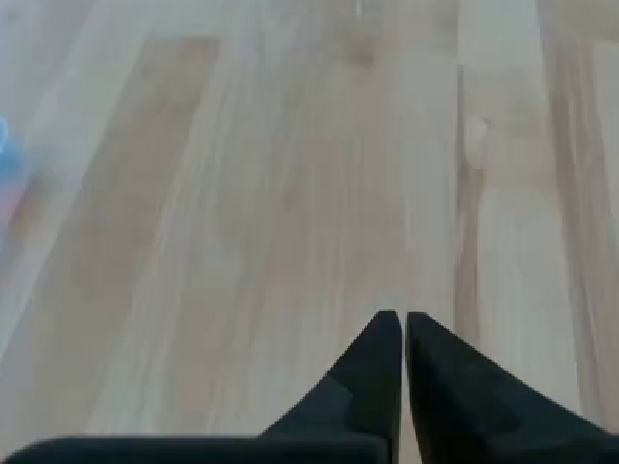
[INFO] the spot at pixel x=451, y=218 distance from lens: 22 centimetres
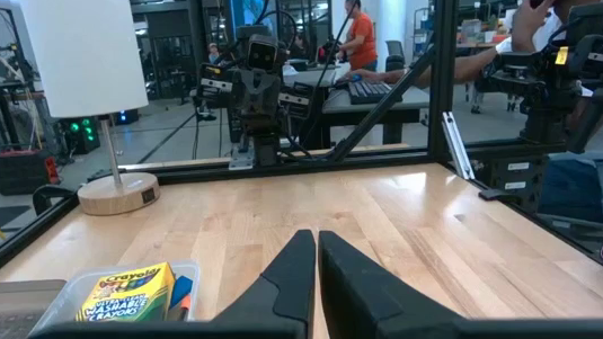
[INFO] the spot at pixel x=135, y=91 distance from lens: 61 centimetres
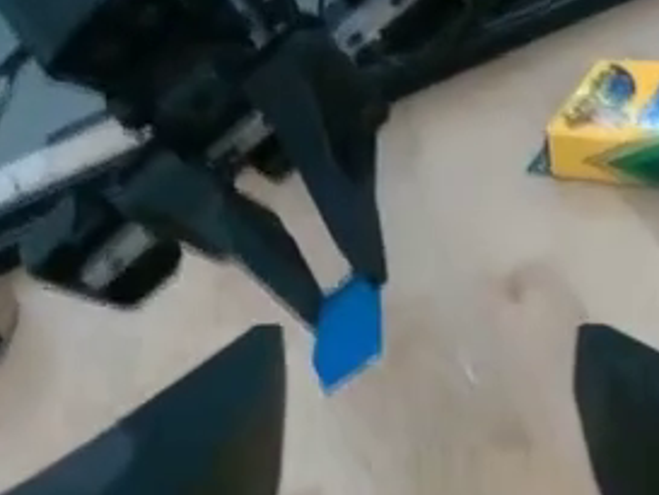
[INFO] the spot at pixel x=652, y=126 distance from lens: 39 centimetres
